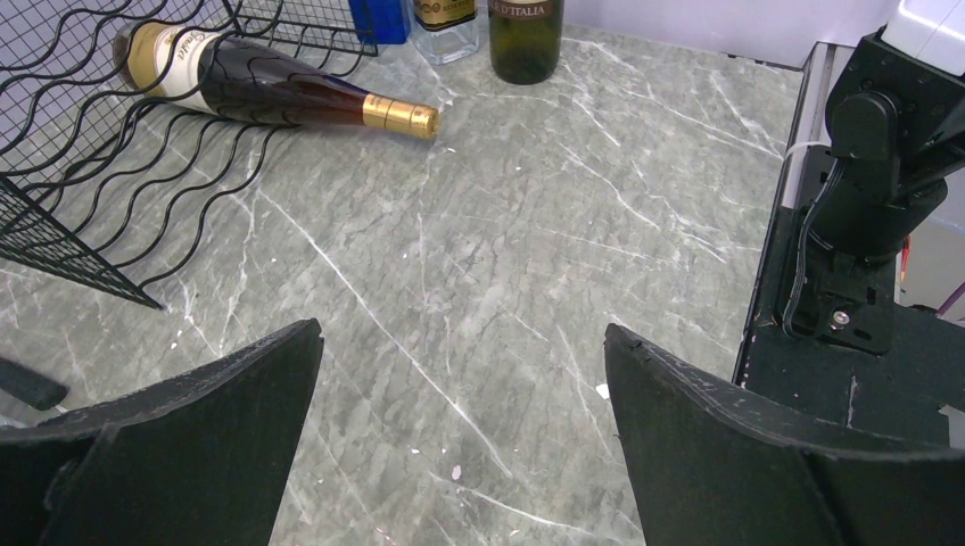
Question: how far in front of the tool tip is the dark wine bottle at pixel <263, 88>, along the approach
A rough figure will do.
Answer: ~0.33 m

Question: Is the dark wine bottle at pixel <263, 88> positioned to the left or right of the gripper in this frame?
Answer: left

